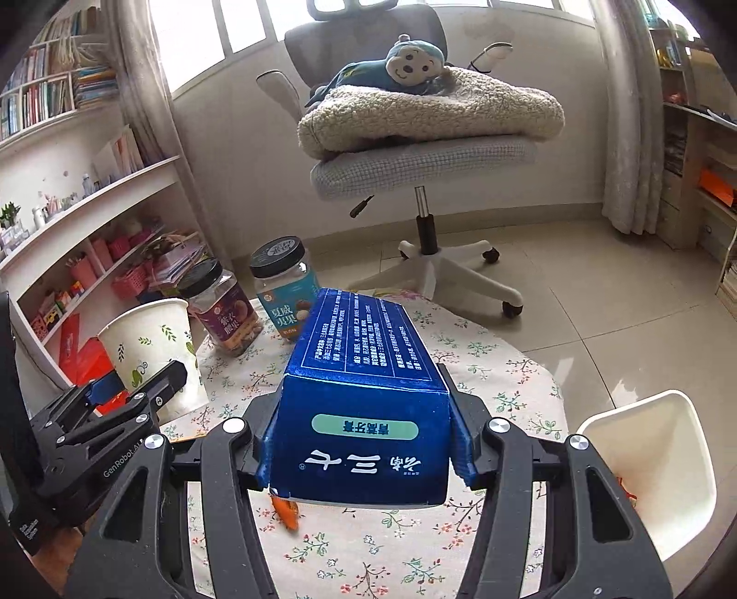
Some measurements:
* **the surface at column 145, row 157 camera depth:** 37.7 in
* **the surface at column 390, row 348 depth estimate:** 5.0 in
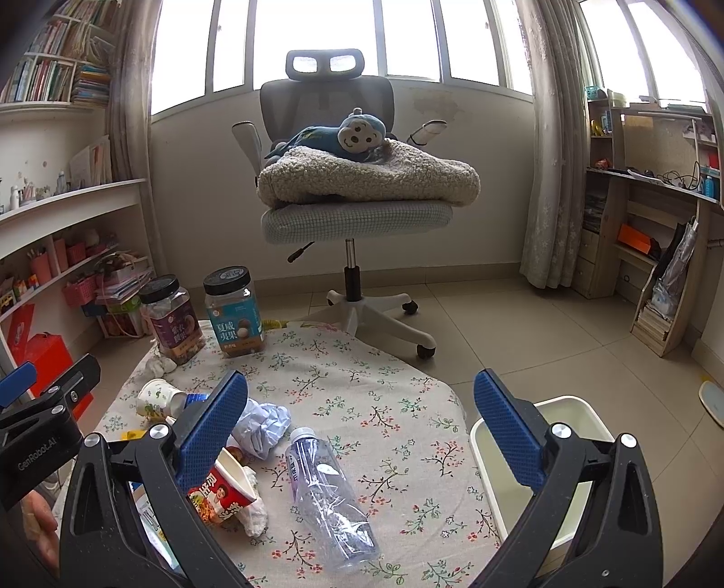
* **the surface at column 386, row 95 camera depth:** 34.9 in
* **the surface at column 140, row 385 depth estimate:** 16.3 in
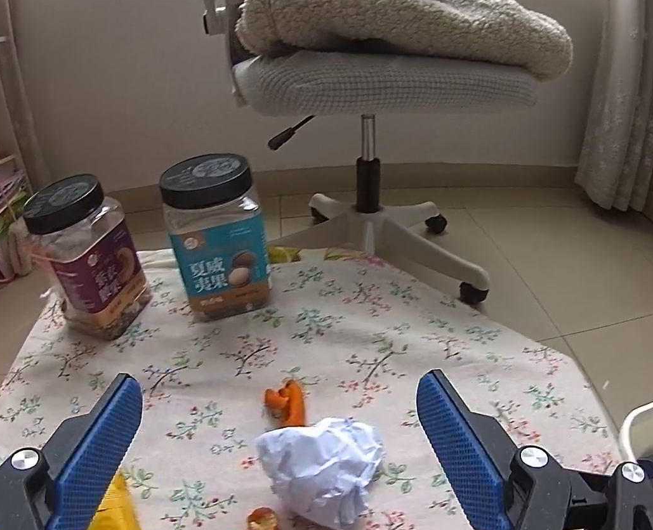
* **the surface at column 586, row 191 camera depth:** 48.9 in
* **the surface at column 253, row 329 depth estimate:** 16.0 in
